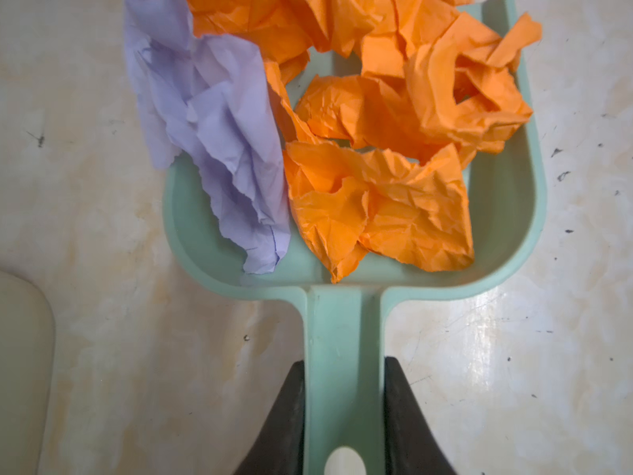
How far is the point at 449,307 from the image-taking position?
0.497 ft

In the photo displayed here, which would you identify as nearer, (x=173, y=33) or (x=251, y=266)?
(x=173, y=33)

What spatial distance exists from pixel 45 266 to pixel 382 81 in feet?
0.804

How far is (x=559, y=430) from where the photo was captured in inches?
5.38

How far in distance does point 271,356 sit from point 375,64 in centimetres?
15.4

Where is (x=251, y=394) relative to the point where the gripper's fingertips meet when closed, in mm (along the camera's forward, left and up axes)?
(72, 46, -41)

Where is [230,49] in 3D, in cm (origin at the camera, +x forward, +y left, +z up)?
(8.0, 2.5, 5.2)

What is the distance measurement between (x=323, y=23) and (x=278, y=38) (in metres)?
0.020

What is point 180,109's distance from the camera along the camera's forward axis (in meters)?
0.091

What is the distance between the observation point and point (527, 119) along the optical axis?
0.083 meters

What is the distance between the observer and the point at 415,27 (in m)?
0.093

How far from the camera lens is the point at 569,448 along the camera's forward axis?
0.444 feet

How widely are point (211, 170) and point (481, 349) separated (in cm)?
16.4

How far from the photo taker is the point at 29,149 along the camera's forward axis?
0.697 feet

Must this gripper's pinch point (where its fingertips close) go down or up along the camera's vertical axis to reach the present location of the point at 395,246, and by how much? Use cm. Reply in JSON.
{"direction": "up", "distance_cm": 4.4}

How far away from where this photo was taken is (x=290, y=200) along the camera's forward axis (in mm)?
104

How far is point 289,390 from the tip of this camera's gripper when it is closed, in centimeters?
2.7

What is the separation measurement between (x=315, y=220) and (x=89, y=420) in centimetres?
19.8

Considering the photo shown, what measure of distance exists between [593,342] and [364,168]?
16.6 cm

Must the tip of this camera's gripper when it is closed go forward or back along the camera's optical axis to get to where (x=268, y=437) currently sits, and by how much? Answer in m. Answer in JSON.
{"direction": "back", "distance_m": 0.035}

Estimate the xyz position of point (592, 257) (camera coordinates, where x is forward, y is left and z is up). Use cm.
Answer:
(14.0, -15.9, -1.1)

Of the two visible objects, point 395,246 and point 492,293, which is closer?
point 395,246

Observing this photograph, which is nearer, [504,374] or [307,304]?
[307,304]

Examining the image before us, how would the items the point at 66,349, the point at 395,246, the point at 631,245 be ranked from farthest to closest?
1. the point at 66,349
2. the point at 631,245
3. the point at 395,246

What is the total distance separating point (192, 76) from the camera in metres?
0.087

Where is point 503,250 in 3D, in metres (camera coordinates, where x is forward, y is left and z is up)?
(0.087, -0.065, -0.004)

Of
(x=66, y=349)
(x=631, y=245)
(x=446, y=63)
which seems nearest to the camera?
(x=446, y=63)
